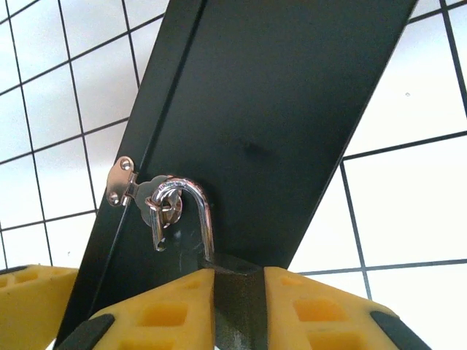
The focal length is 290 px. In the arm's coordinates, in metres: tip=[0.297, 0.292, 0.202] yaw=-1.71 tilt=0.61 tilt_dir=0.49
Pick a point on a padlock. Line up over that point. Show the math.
Padlock: at (237, 288)
Where the gripper would land: (239, 284)
Offset right in the picture ≈ 0.002 m
Offset up in the picture ≈ 0.001 m
Picture right, in the arm's axes = (cos(yaw), sin(yaw)) = (cos(-1.71), sin(-1.71)) = (-0.139, -0.990)
Picture up, in the arm's axes = (-sin(yaw), cos(yaw)) = (0.990, -0.139)
Move = offset right × picture right + offset up × picture up = 0.002 × (-0.139, -0.990) + 0.001 × (0.990, -0.139) = (0.001, -0.002) m
New position = tip + move = (0.297, 0.292) + (0.001, -0.002) = (0.298, 0.290) m
Length of the move = √(0.001² + (-0.002)²) = 0.002 m
Lined up before moving (within 0.02 m)? 0.002 < 0.02, so yes
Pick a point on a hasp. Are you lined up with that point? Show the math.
Hasp: at (125, 183)
Where the gripper would land: (239, 284)
Offset right in the picture ≈ -0.059 m
Offset up in the picture ≈ 0.034 m
Picture right, in the arm's axes = (cos(yaw), sin(yaw)) = (cos(-1.71), sin(-1.71)) = (-0.139, -0.990)
Picture up, in the arm's axes = (-sin(yaw), cos(yaw)) = (0.990, -0.139)
Move = offset right × picture right + offset up × picture up = -0.059 × (-0.139, -0.990) + 0.034 × (0.990, -0.139) = (0.042, 0.054) m
New position = tip + move = (0.297, 0.292) + (0.042, 0.054) = (0.339, 0.346) m
Length of the move = √(0.042² + 0.054²) = 0.068 m
Lined up (within 0.02 m)? 0.068 ≥ 0.02, so no
